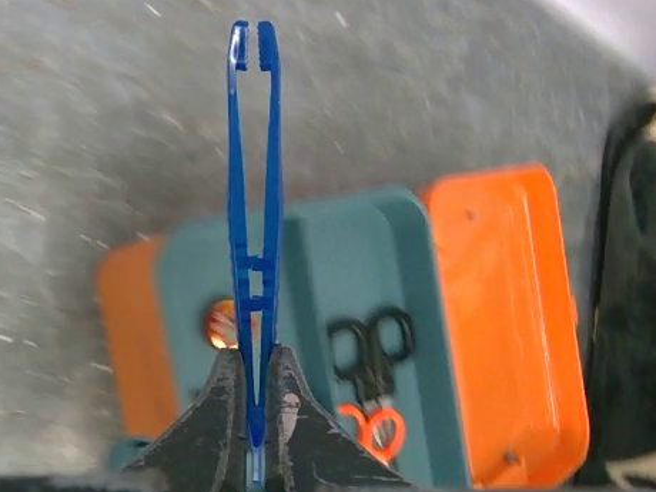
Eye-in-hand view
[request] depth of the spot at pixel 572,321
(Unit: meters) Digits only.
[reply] 0.465
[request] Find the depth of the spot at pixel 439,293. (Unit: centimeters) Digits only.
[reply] 33.8
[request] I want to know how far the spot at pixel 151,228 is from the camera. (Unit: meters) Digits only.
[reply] 0.381
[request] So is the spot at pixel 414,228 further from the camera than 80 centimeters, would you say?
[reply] Nope.
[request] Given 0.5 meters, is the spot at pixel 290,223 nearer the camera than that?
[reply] Yep.
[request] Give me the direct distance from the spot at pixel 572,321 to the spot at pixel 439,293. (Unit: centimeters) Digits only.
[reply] 17.6
